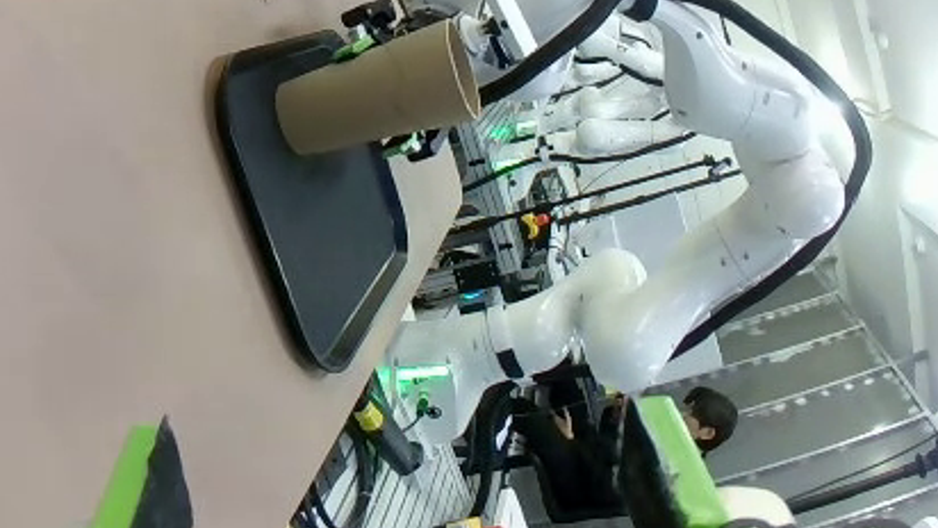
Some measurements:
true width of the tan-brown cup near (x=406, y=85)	6.9 cm
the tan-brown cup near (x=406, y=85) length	16.6 cm
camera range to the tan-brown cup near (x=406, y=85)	65.9 cm
